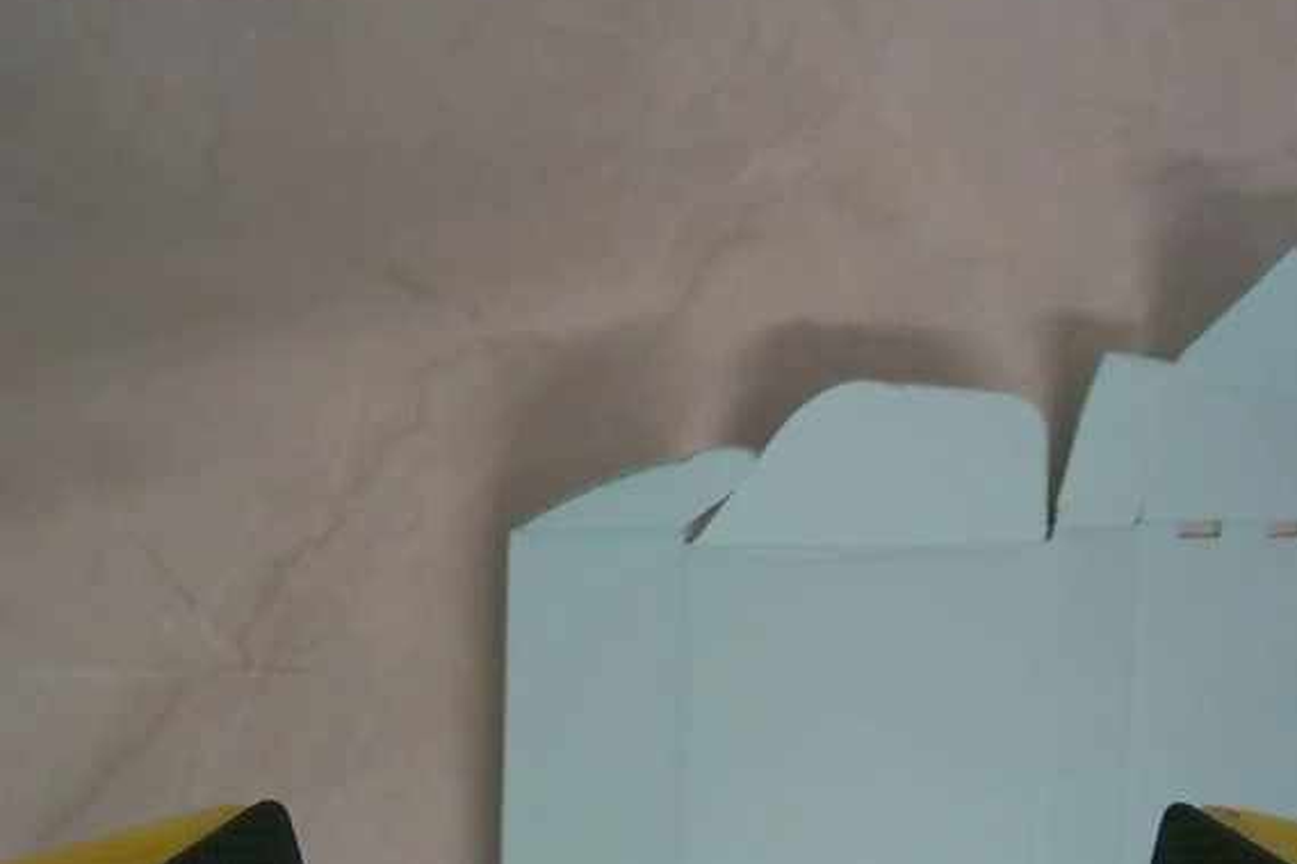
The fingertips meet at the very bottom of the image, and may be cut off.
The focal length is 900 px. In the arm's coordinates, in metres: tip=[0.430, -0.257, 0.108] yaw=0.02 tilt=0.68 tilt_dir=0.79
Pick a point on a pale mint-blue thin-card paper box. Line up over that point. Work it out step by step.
Pale mint-blue thin-card paper box: pixel (853, 739)
Going straight down, the gripper lands at: (495, 709)
Gap right in the picture ≈ 0.083 m
Gap up in the picture ≈ -0.016 m
Picture right, in the arm's axes = (cos(yaw), sin(yaw)) = (cos(0.02), sin(0.02)) = (1.000, 0.020)
Picture up, in the arm's axes = (-sin(yaw), cos(yaw)) = (-0.020, 1.000)
Move = gap right * picture right + gap up * picture up = 0.083 * (1.000, 0.020) + (-0.016) * (-0.020, 1.000) = (0.083, -0.014) m
Goal = tip + move = (0.430, -0.257) + (0.083, -0.014) = (0.513, -0.271) m
Length of the move = sqrt(0.083^2 + (-0.014)^2) = 0.084 m
Lined up already (within 0.02 m)? 0.084 >= 0.02, so no
